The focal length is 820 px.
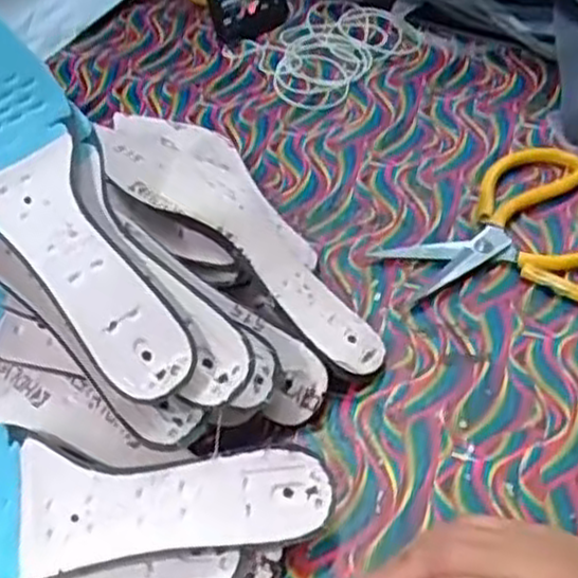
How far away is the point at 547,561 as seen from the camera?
358 millimetres

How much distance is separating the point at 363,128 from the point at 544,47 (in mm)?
170

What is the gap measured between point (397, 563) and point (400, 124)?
0.396 metres

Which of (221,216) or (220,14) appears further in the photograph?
(220,14)

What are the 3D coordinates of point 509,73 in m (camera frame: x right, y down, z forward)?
(0.187, -0.182, 0.693)

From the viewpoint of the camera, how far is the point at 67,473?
16.03 inches

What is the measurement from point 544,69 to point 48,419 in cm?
49.9

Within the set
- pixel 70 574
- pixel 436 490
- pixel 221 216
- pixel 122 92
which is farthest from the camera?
pixel 122 92

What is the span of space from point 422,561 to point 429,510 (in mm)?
76

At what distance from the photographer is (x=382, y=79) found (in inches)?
27.55

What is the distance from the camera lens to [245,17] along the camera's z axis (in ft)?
2.427

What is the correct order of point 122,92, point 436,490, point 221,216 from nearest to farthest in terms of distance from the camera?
1. point 436,490
2. point 221,216
3. point 122,92

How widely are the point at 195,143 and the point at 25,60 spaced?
19.8 centimetres

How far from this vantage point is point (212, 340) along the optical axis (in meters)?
0.423

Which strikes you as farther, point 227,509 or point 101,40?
point 101,40

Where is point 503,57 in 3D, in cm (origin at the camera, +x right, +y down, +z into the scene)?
(18.5, -20.0, 70.7)

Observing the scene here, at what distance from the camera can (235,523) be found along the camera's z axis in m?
0.400

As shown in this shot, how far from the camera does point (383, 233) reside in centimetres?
57.4

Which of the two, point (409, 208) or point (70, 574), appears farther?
point (409, 208)

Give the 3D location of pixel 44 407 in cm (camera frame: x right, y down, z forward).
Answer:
(-12.7, 6.1, 43.0)

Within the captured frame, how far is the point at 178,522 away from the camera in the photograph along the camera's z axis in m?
0.395

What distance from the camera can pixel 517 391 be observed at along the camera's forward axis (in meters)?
0.482

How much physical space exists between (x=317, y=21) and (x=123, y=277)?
1.446 ft
